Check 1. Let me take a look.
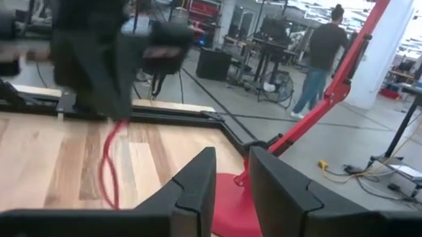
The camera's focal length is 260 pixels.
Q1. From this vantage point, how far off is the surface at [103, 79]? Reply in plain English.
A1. Seen from the camera, the surface at [103, 79] lies at a depth of 0.2 m.

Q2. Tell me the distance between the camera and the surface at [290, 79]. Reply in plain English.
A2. The camera is separated from the surface at [290, 79] by 4.6 m.

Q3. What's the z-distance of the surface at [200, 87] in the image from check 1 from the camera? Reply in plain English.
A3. Looking through the camera, the surface at [200, 87] in the image from check 1 is about 4.3 m away.

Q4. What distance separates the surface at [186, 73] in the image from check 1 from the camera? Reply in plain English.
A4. Along the camera's viewing axis, the surface at [186, 73] in the image from check 1 is 4.6 m out.

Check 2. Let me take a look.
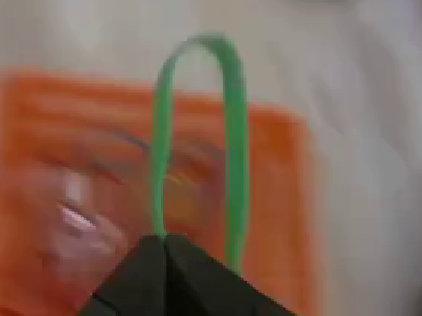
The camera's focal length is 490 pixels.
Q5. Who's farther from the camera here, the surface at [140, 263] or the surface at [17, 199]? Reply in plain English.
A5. Out of the surface at [140, 263] and the surface at [17, 199], the one further from the camera is the surface at [17, 199].

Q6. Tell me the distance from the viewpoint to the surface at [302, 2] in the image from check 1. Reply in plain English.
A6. The distance between the lens and the surface at [302, 2] in the image from check 1 is 4.8 m.

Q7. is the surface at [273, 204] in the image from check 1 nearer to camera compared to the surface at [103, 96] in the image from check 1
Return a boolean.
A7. True

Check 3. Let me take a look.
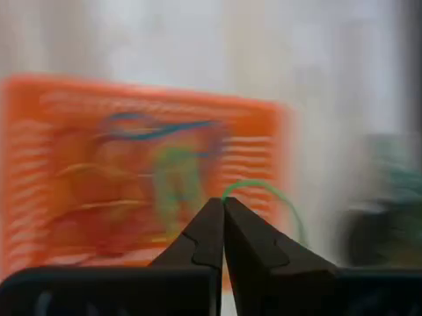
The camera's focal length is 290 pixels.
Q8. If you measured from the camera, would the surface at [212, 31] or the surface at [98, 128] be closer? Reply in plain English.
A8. Of the surface at [212, 31] and the surface at [98, 128], the shallower in depth is the surface at [98, 128].

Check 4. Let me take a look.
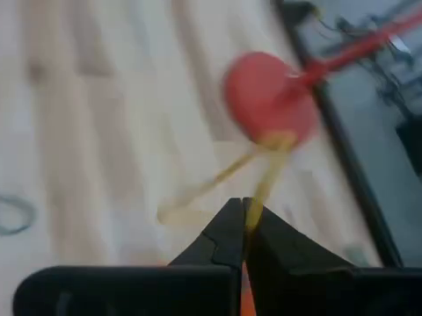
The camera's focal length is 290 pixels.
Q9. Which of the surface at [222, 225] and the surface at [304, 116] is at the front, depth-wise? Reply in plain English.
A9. Looking at the surface at [222, 225] and the surface at [304, 116], what sits nearer the lens is the surface at [222, 225].

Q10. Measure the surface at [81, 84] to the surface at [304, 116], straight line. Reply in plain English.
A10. The estimated distance from the surface at [304, 116] to the surface at [81, 84] is 0.3 m.

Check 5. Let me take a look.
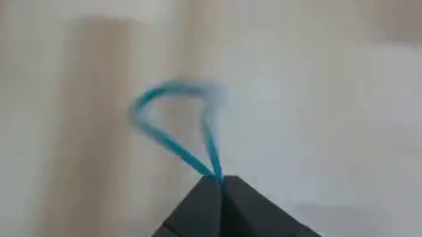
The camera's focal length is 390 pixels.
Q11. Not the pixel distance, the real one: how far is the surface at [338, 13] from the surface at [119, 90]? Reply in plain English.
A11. The surface at [338, 13] and the surface at [119, 90] are 0.1 m apart.

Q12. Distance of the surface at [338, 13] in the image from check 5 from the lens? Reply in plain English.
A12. The surface at [338, 13] in the image from check 5 has a depth from the camera of 0.2 m.

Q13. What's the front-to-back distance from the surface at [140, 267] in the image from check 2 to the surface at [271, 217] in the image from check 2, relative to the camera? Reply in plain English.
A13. Measured from the camera, the surface at [271, 217] in the image from check 2 sits behind the surface at [140, 267] in the image from check 2 by 0.2 m.

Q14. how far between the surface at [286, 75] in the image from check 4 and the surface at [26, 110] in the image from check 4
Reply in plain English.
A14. Between the surface at [286, 75] in the image from check 4 and the surface at [26, 110] in the image from check 4, the distance is 0.3 m.

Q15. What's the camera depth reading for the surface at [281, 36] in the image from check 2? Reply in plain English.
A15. The depth at the surface at [281, 36] in the image from check 2 is 0.3 m.

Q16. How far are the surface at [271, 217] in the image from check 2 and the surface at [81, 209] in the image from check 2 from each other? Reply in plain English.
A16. Going straight from the surface at [271, 217] in the image from check 2 to the surface at [81, 209] in the image from check 2 covers 0.1 m.

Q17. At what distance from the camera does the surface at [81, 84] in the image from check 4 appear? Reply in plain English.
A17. The estimated depth of the surface at [81, 84] in the image from check 4 from the camera is 0.3 m.

